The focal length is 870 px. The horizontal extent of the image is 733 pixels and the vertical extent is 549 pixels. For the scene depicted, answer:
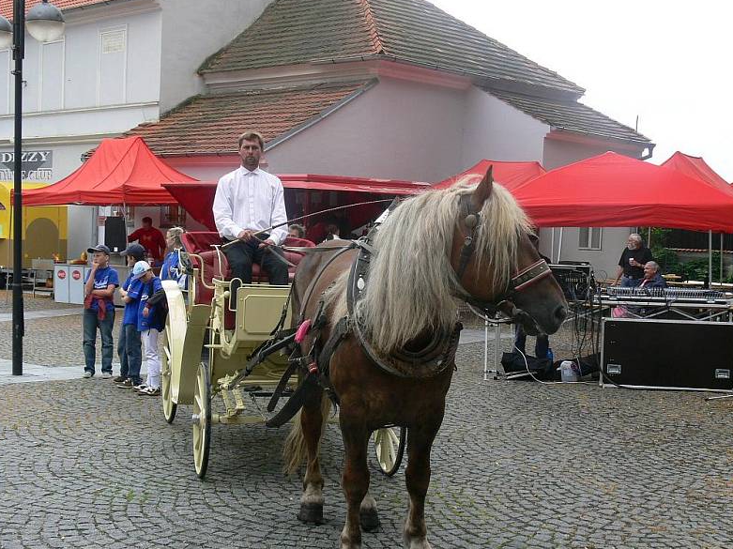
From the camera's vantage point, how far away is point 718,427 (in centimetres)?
834

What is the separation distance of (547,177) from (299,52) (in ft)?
35.4

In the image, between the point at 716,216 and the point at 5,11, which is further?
the point at 5,11

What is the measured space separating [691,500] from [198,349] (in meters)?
3.70

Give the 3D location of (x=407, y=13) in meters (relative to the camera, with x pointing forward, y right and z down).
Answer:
(22.29, 1.06, -6.70)

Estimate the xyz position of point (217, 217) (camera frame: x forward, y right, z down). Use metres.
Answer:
(6.30, -1.08, -0.42)

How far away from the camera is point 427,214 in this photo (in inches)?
159

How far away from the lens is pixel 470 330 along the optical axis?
55.1 ft

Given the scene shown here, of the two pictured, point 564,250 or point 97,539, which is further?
point 564,250

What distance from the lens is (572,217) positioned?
1092 centimetres

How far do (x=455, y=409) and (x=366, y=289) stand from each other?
4.82 m

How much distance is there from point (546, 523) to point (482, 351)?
8.21 meters

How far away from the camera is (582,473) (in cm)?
643

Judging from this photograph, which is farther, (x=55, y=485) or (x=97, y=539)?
(x=55, y=485)

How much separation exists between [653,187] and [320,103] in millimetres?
9389

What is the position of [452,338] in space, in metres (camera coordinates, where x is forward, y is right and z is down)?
(4.13, 0.41, 0.30)

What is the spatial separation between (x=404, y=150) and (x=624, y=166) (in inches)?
345

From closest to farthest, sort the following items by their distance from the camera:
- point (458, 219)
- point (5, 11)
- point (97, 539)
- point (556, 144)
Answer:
point (458, 219) < point (97, 539) < point (556, 144) < point (5, 11)

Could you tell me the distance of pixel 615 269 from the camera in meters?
21.8

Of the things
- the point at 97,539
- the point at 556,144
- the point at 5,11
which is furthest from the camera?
the point at 5,11

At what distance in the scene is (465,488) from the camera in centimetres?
594

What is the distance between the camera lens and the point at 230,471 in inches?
242

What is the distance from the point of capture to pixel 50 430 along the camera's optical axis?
7373 mm
